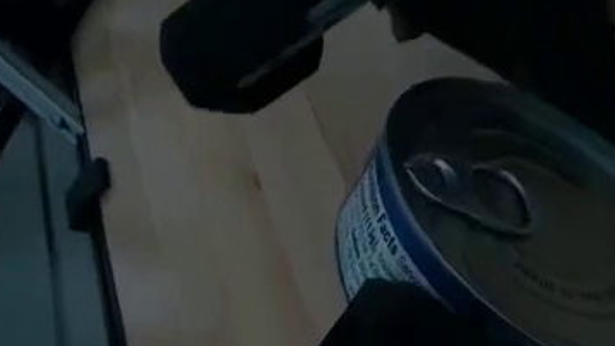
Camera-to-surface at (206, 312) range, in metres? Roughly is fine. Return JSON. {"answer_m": 0.29}
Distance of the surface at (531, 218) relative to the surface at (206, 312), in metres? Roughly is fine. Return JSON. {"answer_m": 0.21}
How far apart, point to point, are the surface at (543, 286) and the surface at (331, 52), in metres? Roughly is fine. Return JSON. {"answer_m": 0.18}
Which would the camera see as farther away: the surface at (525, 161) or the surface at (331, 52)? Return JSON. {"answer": "surface at (331, 52)"}
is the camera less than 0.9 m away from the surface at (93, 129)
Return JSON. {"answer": true}
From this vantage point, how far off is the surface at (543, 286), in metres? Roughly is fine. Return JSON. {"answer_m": 0.10}
